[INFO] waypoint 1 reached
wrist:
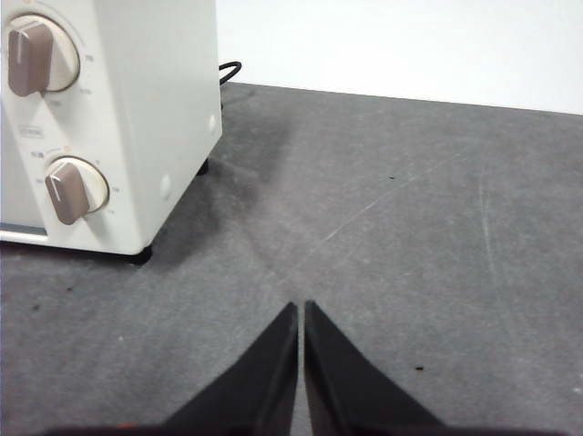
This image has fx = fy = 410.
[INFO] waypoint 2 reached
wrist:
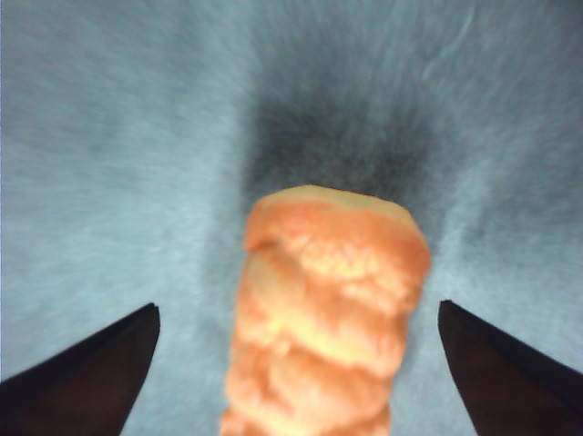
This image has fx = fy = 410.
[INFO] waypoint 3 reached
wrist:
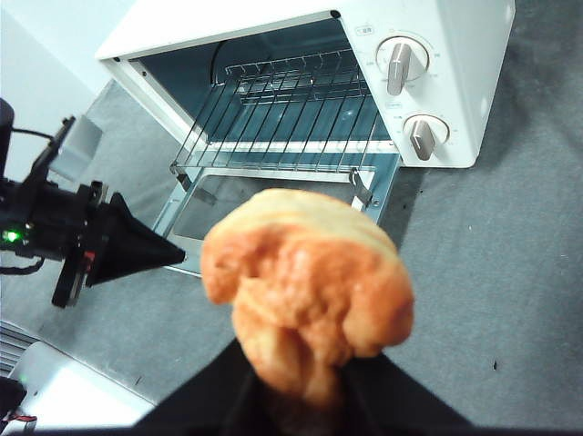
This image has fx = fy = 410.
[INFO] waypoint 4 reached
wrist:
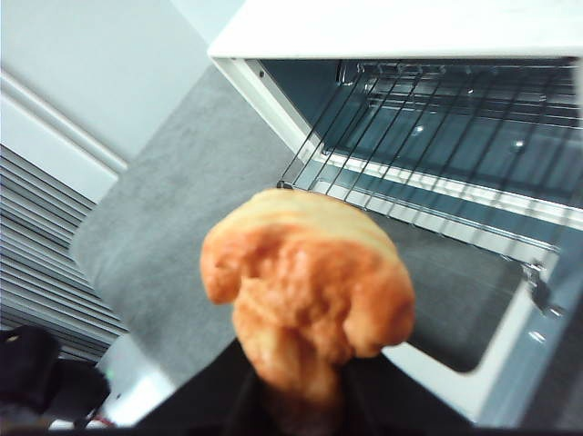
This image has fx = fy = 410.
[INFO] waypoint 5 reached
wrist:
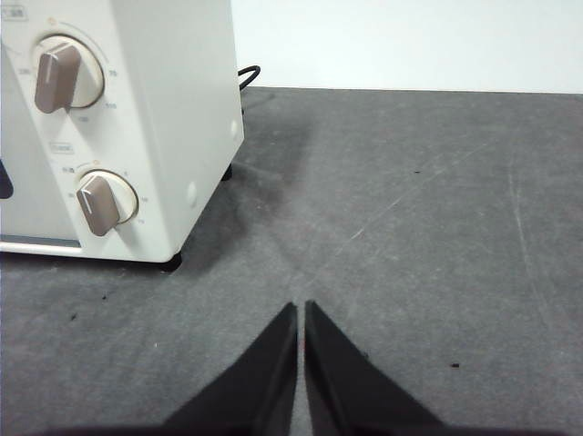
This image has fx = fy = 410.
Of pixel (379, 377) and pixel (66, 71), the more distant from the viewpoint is pixel (66, 71).
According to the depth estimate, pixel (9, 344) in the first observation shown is 24.1 cm from the camera.
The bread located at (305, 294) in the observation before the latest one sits 7.8 cm from the camera.
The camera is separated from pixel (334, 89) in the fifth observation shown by 68.8 cm.
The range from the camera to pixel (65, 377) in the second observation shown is 8.1 cm.
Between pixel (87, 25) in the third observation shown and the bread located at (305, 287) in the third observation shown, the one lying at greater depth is pixel (87, 25) in the third observation shown.
